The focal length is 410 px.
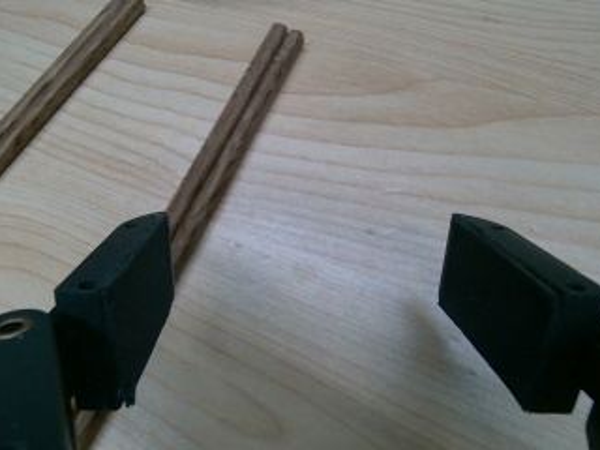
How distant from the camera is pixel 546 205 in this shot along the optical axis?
13.0 cm

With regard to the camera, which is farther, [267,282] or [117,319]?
[267,282]

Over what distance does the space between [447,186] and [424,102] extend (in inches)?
1.47

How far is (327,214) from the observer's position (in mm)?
130

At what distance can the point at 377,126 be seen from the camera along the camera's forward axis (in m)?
0.147

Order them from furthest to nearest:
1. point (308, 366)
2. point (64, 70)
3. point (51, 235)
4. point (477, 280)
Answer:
point (64, 70)
point (51, 235)
point (308, 366)
point (477, 280)

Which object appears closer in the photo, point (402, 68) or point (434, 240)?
point (434, 240)

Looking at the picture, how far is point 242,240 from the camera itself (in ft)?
0.414

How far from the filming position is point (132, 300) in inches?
2.81

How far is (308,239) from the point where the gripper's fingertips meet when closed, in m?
0.014

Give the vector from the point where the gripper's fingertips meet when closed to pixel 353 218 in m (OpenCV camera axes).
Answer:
(0.015, -0.009, 0.016)

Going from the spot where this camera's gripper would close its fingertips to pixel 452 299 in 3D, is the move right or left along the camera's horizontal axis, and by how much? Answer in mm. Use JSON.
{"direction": "right", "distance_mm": 36}

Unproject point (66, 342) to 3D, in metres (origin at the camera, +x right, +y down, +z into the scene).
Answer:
(-0.038, 0.019, 0.063)

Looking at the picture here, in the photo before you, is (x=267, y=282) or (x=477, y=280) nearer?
(x=477, y=280)

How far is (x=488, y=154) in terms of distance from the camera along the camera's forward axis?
0.140 meters

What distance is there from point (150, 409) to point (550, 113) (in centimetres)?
15.9

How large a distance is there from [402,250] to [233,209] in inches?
2.13

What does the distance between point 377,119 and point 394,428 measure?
0.328 ft

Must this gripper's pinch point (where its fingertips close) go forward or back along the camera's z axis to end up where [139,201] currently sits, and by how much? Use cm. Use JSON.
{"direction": "forward", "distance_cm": 2.2}

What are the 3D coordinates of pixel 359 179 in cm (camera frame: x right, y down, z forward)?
(1.9, -1.5, 13.6)

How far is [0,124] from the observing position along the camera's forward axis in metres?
0.145

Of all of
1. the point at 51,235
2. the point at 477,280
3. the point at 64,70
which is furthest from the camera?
the point at 64,70

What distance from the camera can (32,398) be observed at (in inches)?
1.90

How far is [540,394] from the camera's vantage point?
7.1 centimetres

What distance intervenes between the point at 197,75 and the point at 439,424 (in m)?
0.146

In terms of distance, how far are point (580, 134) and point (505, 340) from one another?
0.101 meters

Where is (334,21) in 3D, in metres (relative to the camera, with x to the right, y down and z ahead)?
(0.015, -0.088, 0.176)
